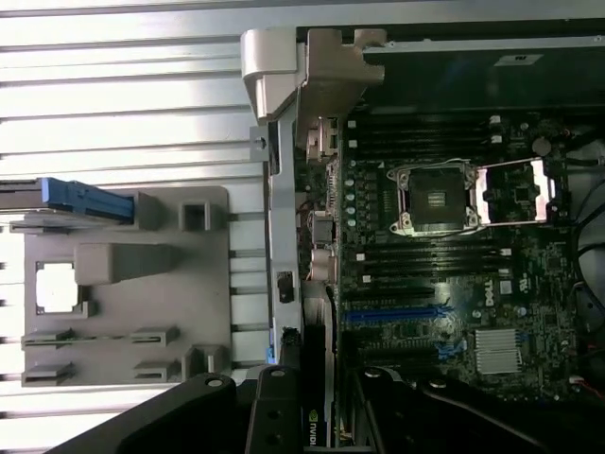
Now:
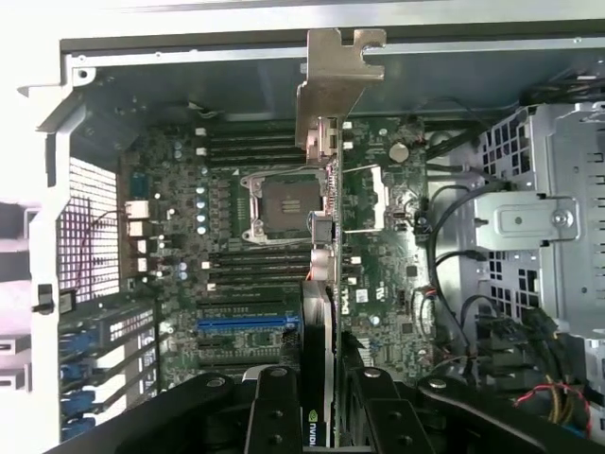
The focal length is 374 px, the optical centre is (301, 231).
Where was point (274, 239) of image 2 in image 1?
[421, 232]
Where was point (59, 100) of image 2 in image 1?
[293, 88]
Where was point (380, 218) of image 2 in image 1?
[542, 209]
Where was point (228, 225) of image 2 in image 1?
[377, 218]
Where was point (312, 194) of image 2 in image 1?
[456, 187]
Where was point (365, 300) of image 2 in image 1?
[509, 291]
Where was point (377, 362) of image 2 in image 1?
[521, 353]
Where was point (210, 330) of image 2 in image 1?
[358, 322]
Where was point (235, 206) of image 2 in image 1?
[382, 199]
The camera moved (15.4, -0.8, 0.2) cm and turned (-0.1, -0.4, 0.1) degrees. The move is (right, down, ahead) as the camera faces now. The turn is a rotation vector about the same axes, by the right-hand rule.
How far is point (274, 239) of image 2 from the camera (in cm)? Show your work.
Match in image 1: (421, 232)
Lens distortion: small
With the camera's turn undone = (421, 232) rotated by (0.1, 0.4, -0.1) degrees = (424, 231)
Parallax in x = 424 − 274 = 150 px
Pixels from centre = 424 − 301 = 123 px
Depth = (focal length × move right − pixels from centre × move ahead) ÷ parallax = (374 × 15.4 − 123 × 0.2) ÷ 150 = (5759.6 − 24.6) ÷ 150 = 5735 ÷ 150 = 38.2 cm
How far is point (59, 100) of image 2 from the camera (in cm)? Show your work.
Match in image 1: (293, 88)
Lens distortion: small
With the camera's turn undone = (293, 88) rotated by (0.1, 0.4, -0.1) degrees = (295, 87)
Parallax in x = 295 − 59 = 236 px
Pixels from centre = 295 − 301 = -6 px
Depth = (focal length × move right − pixels from centre × move ahead) ÷ parallax = (374 × 15.4 − (-6) × 0.2) ÷ 236 = (5759.6 − (-1.2)) ÷ 236 = 5760.8 ÷ 236 = 24.4 cm
